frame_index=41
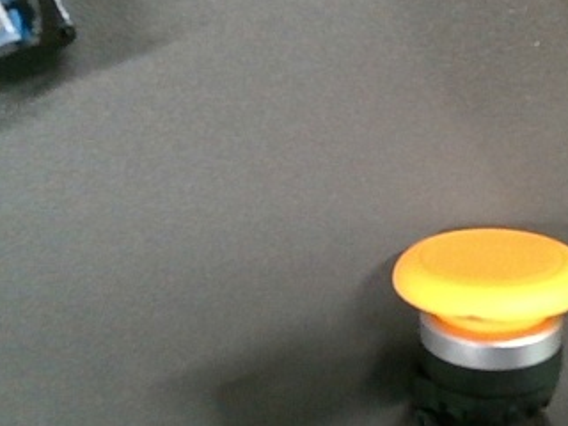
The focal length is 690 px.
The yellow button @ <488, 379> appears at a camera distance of 12.5 centimetres.
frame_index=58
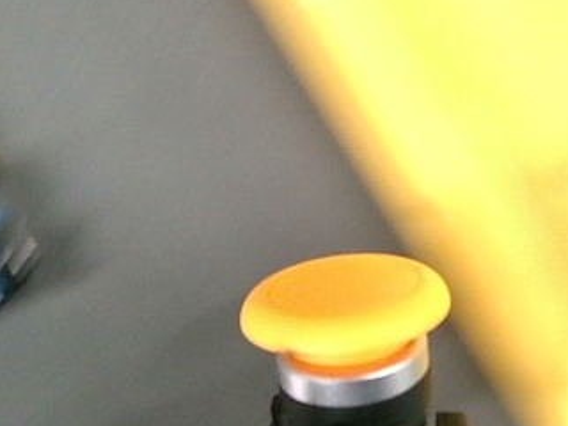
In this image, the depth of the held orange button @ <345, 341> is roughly 11.6 centimetres.
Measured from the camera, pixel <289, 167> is 20.5 centimetres away.
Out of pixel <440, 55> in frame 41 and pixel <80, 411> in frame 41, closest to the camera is pixel <440, 55> in frame 41.
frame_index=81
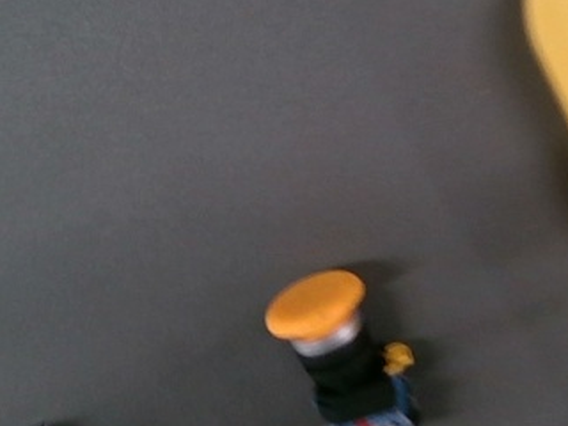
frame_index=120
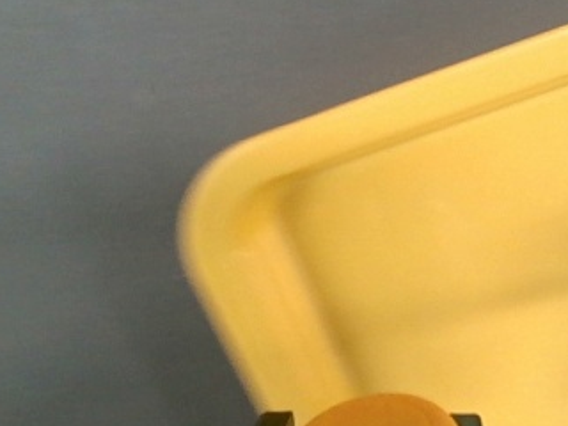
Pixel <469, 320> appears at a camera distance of 25.6 centimetres.
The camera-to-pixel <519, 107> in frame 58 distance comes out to 19.2 centimetres.
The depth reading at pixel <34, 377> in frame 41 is 16.4 centimetres.
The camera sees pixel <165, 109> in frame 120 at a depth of 24.9 centimetres.
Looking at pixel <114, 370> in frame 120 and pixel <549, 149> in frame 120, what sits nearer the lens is pixel <549, 149> in frame 120.
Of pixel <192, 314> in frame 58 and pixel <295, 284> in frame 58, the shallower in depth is pixel <295, 284> in frame 58.
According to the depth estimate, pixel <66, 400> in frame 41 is 16.6 centimetres from the camera.
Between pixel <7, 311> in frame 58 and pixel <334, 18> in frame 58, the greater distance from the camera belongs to pixel <7, 311> in frame 58.
